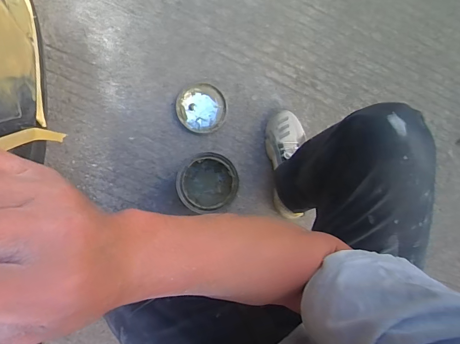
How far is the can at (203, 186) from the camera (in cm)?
77.0
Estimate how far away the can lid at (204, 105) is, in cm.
79.8
